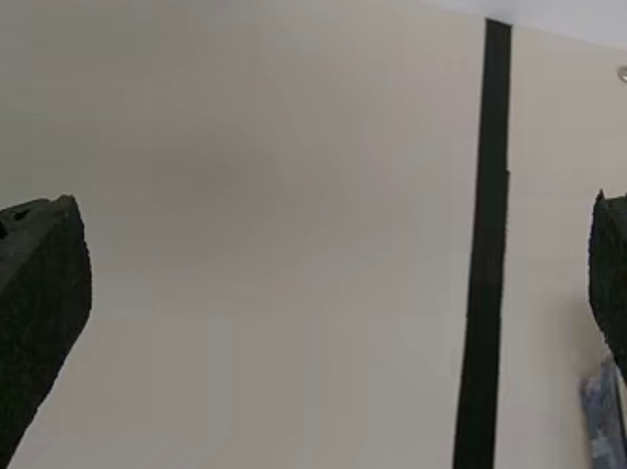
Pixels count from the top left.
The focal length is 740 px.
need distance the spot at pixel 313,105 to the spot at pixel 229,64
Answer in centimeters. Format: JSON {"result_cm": 5.5}
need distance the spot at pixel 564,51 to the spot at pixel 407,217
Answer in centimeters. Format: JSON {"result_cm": 17.1}
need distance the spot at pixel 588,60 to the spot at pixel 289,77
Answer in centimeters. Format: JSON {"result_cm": 19.7}
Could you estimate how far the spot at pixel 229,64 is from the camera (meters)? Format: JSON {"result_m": 0.424}
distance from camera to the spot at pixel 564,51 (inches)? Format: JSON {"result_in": 18.0}
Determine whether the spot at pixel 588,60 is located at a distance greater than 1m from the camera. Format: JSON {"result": false}
